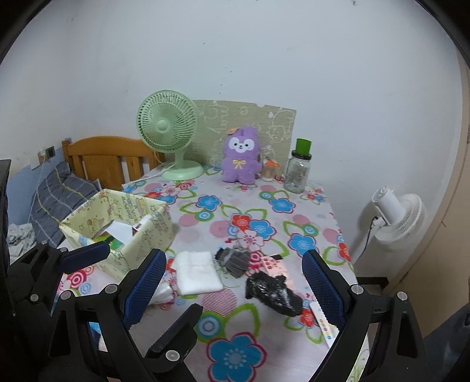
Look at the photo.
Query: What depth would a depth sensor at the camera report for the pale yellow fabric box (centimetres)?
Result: 37.0
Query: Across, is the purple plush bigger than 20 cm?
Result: Nope
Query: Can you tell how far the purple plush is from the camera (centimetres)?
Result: 61.4
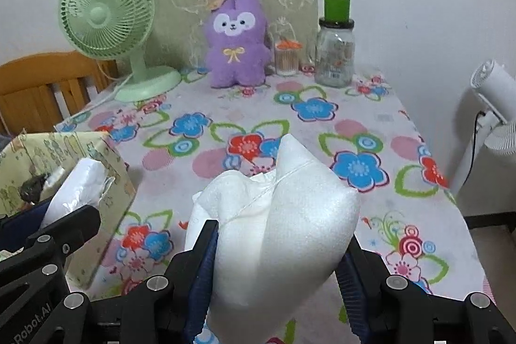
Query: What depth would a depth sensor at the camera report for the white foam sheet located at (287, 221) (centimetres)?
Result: 9.8
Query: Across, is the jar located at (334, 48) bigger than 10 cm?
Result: Nope
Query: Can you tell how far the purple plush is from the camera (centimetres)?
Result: 56.2
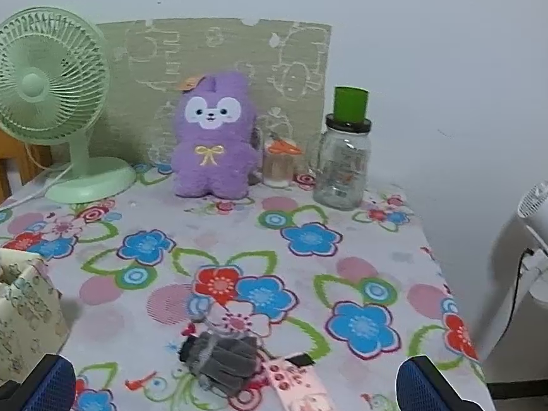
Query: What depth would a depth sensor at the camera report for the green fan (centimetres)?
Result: 44.3
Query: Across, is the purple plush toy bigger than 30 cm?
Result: Nope
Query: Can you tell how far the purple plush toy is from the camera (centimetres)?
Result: 58.7
